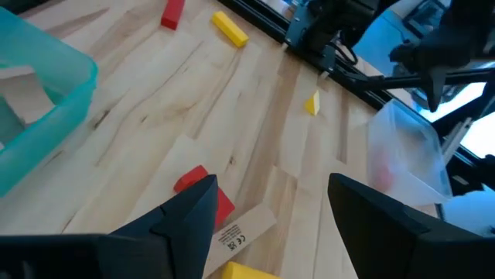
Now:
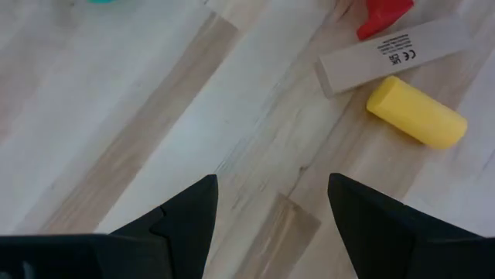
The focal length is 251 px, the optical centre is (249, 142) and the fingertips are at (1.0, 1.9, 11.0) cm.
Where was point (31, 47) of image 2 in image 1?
out of view
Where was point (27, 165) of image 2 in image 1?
out of view
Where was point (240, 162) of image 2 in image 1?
out of view
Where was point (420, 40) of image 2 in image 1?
[246, 226]
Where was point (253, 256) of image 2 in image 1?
out of view
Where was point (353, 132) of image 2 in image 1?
out of view
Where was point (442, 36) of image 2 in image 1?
[259, 220]
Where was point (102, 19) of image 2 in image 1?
out of view
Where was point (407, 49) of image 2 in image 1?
[239, 235]
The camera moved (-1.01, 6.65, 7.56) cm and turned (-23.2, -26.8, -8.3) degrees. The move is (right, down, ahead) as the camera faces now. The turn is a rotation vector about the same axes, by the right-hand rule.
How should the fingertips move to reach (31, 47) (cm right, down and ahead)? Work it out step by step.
Same point in image 1: out of view, so can't triangulate
Estimated depth: about 18.2 cm
Right of the camera: about -16.0 cm
Down from the camera: about -6.9 cm
Offset = (right, down, depth) - fingertips = (-16.0, -6.9, 18.2) - (1.0, 1.9, 11.0) = (-17.0, -8.8, 7.2) cm
Would closing now pinch that exact spot? no
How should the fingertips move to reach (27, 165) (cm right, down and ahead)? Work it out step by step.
Same point in image 1: out of view, so can't triangulate
Estimated depth: about 17.4 cm
Right of the camera: about -15.6 cm
Down from the camera: about 1.6 cm
Offset = (right, down, depth) - fingertips = (-15.6, 1.6, 17.4) - (1.0, 1.9, 11.0) = (-16.6, -0.3, 6.4) cm
Would closing now pinch that exact spot? no
